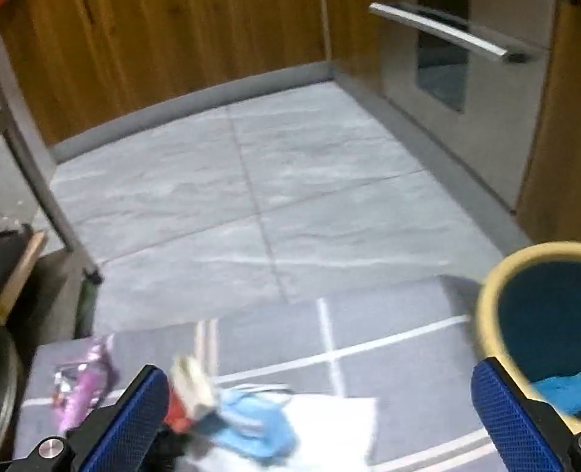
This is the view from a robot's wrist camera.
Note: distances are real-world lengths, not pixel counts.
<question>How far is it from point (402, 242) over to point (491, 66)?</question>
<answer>Close to 393 mm.</answer>
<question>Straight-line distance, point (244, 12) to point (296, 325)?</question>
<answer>Just about 1239 mm.</answer>
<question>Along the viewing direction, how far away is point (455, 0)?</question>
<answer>It's 553 mm away.</answer>
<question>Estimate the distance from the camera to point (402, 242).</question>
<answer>751 mm, roughly.</answer>
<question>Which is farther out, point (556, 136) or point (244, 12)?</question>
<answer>I'd go with point (244, 12).</answer>
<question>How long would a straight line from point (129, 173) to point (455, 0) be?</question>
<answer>roughly 1057 mm</answer>
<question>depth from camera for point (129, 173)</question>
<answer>Roughly 1167 mm.</answer>
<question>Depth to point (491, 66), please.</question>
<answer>Close to 535 mm.</answer>
